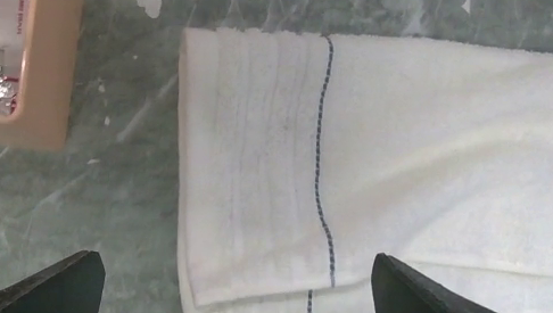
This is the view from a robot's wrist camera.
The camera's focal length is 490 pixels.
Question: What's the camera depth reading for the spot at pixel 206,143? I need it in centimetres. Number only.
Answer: 24.9

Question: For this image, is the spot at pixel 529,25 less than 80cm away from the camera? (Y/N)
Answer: Y

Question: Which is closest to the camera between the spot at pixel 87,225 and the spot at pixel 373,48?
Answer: spot at pixel 87,225

